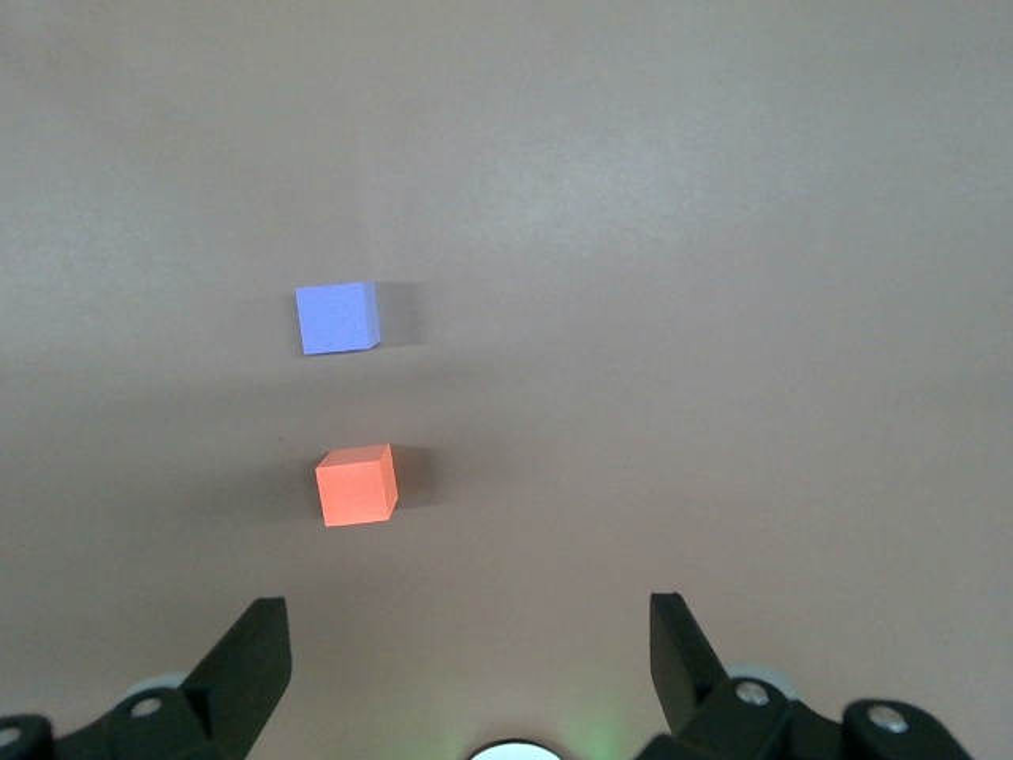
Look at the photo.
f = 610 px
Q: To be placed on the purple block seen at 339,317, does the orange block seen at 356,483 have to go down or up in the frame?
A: up
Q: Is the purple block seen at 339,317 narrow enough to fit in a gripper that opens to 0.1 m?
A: yes
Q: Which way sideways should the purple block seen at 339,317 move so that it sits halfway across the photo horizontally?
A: right
